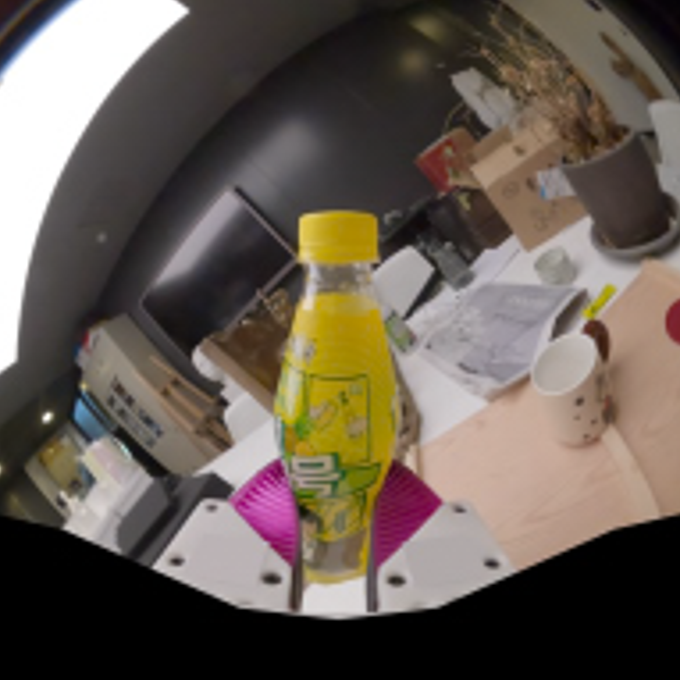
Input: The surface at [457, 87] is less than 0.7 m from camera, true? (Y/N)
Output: N
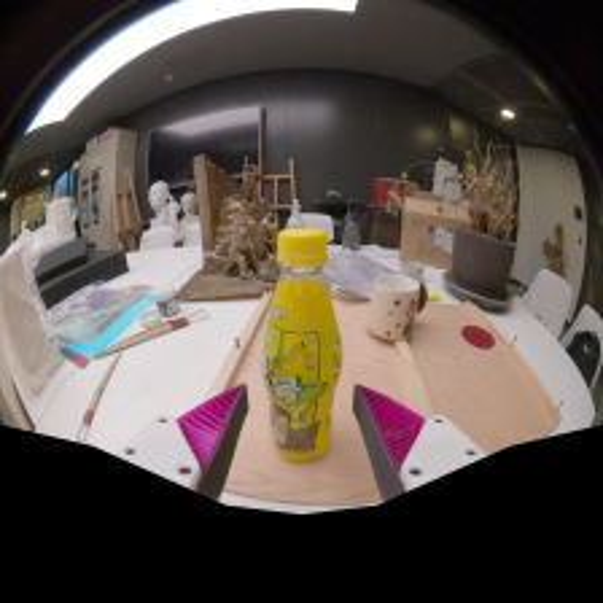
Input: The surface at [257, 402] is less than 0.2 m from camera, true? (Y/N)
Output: N
